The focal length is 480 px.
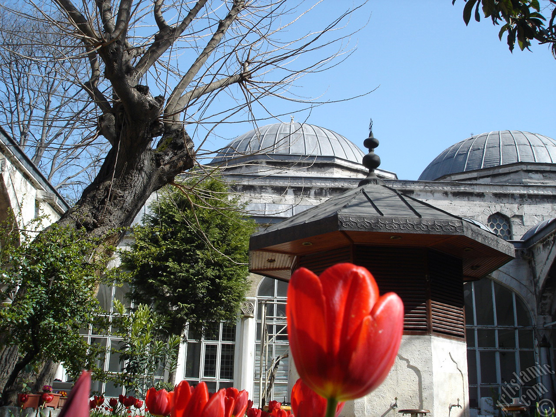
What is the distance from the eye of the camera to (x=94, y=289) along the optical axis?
14.8ft

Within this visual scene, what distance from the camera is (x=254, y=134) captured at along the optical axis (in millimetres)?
24359

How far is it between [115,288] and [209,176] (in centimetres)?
1069

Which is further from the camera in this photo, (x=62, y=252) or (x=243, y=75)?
(x=243, y=75)

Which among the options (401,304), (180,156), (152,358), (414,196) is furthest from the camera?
(414,196)

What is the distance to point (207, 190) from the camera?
590 centimetres

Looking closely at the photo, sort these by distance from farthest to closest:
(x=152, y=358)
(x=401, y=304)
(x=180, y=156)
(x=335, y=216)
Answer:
1. (x=152, y=358)
2. (x=180, y=156)
3. (x=335, y=216)
4. (x=401, y=304)

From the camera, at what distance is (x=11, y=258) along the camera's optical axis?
4469 millimetres

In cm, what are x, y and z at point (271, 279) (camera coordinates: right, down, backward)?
(-21, 217, -1474)

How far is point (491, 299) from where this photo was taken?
15.4 metres

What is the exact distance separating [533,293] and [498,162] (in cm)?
982

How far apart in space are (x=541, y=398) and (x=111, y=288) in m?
13.1

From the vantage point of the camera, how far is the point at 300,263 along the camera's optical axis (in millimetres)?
4430

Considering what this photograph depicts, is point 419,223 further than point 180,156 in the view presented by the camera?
No

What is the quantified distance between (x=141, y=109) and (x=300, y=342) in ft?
12.9

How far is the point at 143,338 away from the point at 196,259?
5.90m

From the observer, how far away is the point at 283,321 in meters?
14.3

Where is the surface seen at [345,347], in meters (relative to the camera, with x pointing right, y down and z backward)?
(0.10, 0.21, -0.73)

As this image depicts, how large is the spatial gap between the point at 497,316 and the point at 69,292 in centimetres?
1425

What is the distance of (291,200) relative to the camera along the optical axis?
19.0 meters

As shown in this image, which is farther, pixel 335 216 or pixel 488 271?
pixel 488 271

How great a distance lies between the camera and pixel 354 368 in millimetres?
721

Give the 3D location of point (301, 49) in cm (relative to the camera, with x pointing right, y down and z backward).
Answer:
(24, -161, -490)
